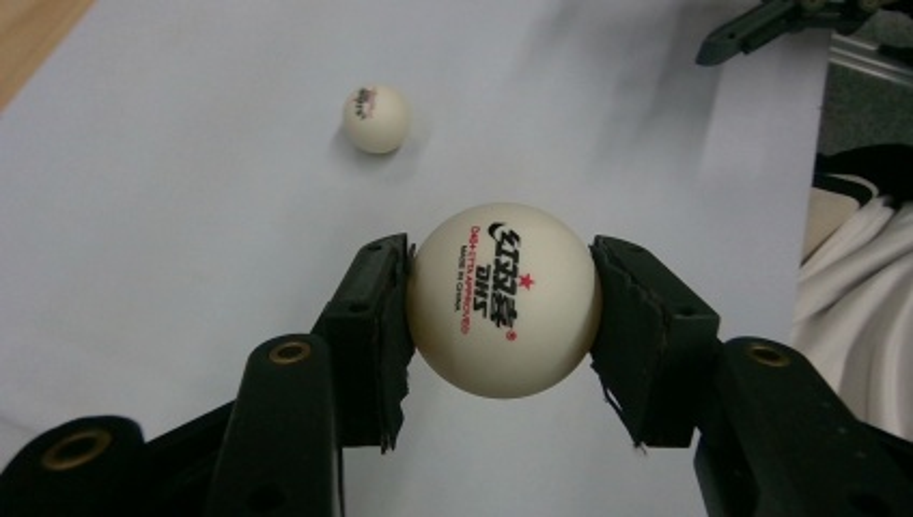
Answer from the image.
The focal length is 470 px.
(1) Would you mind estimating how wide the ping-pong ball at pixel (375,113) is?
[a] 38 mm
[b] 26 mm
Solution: [a]
